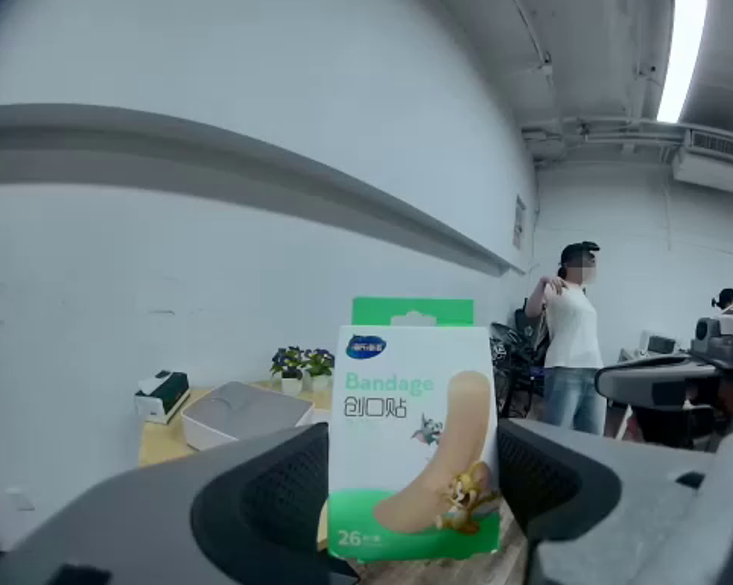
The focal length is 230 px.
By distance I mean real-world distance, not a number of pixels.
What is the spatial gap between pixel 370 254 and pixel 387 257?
0.109 meters

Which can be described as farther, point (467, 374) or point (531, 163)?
point (531, 163)

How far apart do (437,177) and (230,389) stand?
1.213 m

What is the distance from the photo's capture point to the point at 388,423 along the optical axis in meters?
0.076

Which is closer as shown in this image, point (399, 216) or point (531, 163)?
point (399, 216)

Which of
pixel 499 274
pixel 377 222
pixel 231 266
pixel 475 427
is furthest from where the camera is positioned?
pixel 499 274

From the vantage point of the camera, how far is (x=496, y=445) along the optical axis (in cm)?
6.7

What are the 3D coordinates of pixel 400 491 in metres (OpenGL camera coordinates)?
(0.010, -0.074, -0.067)

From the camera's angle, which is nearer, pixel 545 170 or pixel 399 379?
pixel 399 379

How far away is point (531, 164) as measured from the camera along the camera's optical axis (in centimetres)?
234.1

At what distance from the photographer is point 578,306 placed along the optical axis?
895mm

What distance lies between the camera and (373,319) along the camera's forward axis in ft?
0.321

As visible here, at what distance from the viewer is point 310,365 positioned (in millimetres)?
701

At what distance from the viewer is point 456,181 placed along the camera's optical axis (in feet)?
3.908

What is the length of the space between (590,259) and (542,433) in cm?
149.9

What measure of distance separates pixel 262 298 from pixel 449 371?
0.793m

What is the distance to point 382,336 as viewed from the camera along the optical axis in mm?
91

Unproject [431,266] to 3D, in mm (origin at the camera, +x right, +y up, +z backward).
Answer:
(393, 164, -1365)

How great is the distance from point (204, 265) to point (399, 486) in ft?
2.567

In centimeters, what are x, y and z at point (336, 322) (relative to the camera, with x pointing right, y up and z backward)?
(-12.8, -12.9, -97.7)

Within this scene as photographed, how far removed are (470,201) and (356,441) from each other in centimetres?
155.2

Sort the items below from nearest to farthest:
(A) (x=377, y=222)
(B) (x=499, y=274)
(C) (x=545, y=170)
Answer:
(A) (x=377, y=222) < (B) (x=499, y=274) < (C) (x=545, y=170)

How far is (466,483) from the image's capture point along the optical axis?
0.205 feet
